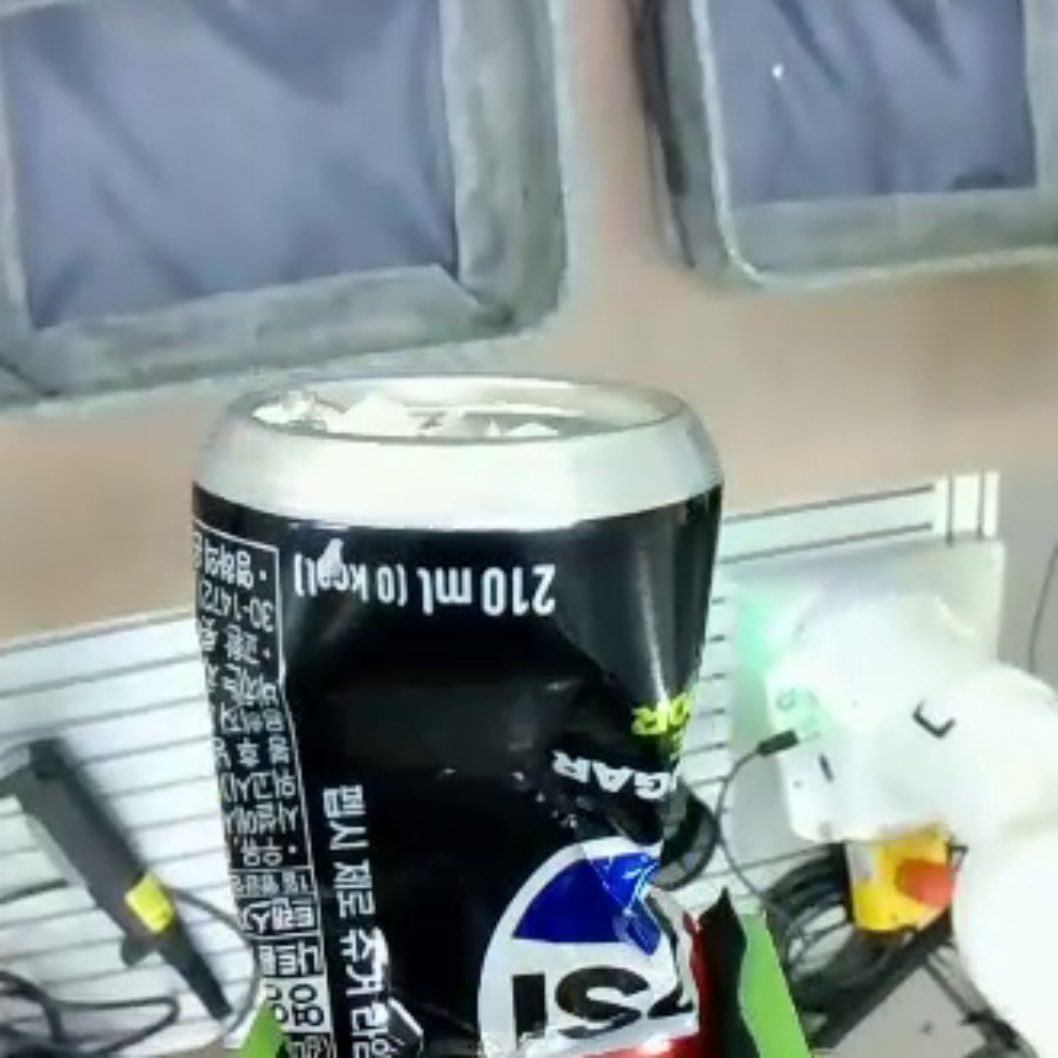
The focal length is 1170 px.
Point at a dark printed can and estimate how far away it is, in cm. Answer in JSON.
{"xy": [460, 569], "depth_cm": 9.6}
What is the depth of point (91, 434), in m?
0.545
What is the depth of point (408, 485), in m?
0.096
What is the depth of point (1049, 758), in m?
0.630
